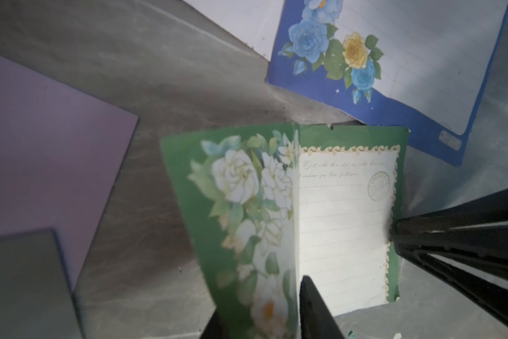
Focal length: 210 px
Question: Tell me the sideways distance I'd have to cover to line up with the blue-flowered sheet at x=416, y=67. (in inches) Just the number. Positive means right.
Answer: 3.9

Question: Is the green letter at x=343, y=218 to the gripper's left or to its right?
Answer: right

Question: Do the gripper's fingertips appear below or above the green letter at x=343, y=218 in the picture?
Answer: below

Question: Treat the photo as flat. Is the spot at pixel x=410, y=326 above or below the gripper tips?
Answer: below

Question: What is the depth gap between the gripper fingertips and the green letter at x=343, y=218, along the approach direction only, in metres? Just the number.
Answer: 0.049

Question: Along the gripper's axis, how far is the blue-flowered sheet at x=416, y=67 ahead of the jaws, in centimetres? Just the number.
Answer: 9.4

